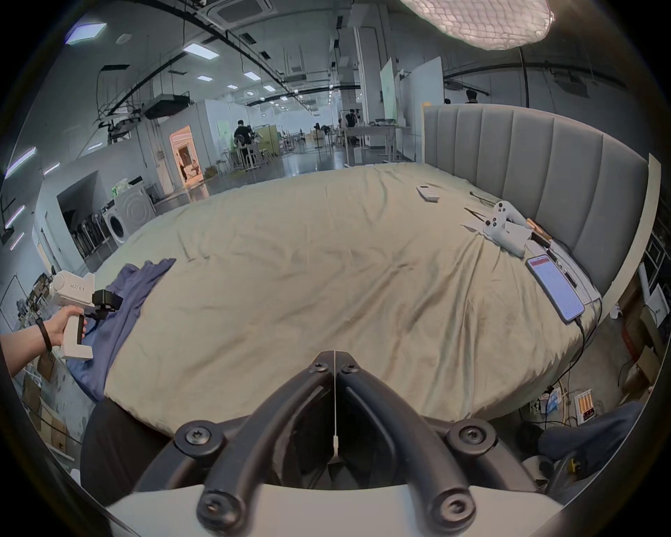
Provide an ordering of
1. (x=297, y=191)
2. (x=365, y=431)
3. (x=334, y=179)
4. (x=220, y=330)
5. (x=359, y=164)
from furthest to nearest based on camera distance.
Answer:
(x=359, y=164) > (x=334, y=179) > (x=297, y=191) > (x=220, y=330) > (x=365, y=431)

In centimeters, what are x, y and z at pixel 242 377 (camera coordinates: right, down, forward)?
(-11.1, 13.0, 19.8)

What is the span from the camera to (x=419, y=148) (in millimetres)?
2807

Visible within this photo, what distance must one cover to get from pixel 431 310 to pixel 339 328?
0.128m

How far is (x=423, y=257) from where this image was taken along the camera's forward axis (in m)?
0.339

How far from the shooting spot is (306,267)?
35.3 centimetres

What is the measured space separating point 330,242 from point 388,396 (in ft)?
1.184

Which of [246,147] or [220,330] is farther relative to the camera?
[246,147]

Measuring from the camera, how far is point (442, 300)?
0.843 ft

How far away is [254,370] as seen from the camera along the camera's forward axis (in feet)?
0.674

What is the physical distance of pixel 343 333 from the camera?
23.9cm

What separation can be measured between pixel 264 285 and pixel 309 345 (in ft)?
0.486

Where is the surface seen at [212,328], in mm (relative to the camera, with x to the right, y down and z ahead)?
(-189, 91, 258)

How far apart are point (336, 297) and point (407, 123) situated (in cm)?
408.5

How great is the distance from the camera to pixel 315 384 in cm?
7.6

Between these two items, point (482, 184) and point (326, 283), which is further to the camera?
point (482, 184)

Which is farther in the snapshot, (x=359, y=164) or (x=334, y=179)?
(x=359, y=164)

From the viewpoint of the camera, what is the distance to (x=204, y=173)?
5.374 m

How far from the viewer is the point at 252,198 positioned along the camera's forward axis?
2.477 ft

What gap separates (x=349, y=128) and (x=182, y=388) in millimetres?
3367

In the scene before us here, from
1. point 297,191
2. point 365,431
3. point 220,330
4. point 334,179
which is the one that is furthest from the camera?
point 334,179

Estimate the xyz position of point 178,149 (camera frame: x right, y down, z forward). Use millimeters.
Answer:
(-5711, -4347, 4821)

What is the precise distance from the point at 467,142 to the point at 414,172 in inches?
11.65
